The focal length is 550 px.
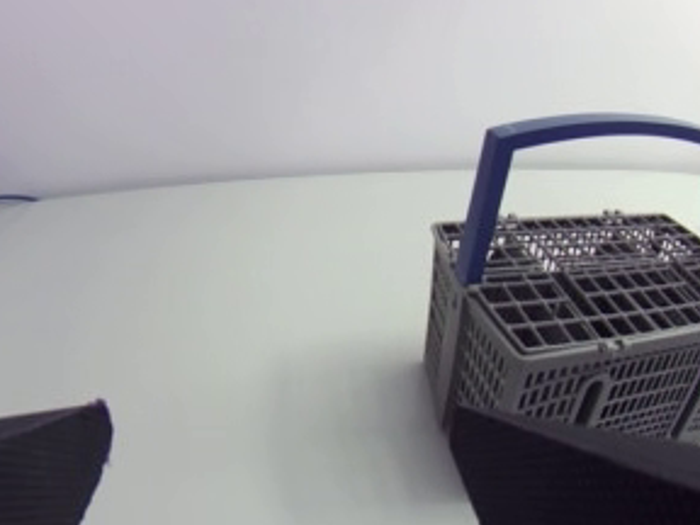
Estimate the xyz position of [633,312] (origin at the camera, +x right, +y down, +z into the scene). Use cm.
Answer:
(16.4, 2.7, 28.8)

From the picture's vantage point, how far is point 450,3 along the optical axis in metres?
0.700

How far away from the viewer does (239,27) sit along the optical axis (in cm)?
66.9

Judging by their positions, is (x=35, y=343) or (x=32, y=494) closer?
(x=32, y=494)

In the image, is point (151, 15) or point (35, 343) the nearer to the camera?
point (35, 343)

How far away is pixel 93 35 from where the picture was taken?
631 millimetres

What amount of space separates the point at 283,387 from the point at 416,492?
133 mm

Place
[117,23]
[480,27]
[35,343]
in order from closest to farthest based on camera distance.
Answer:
[35,343] → [117,23] → [480,27]

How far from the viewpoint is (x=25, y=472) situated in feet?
0.222

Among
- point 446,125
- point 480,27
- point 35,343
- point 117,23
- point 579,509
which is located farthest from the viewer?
point 446,125

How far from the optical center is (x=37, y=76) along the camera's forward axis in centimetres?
64.0

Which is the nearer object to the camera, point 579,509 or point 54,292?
point 579,509

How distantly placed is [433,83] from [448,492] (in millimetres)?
593

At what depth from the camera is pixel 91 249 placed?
0.587 meters

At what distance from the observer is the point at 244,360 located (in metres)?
0.429

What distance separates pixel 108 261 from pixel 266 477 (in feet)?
1.141

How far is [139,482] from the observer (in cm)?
31.7

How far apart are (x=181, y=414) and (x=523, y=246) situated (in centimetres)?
26.5

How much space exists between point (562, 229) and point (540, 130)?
0.441 feet

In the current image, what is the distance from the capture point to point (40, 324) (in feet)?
1.502

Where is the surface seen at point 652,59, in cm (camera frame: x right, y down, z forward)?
(51.8, -33.9, 78.5)

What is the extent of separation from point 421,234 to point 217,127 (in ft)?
1.067

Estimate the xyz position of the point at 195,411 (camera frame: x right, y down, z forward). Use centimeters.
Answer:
(-11.0, 10.9, 37.7)
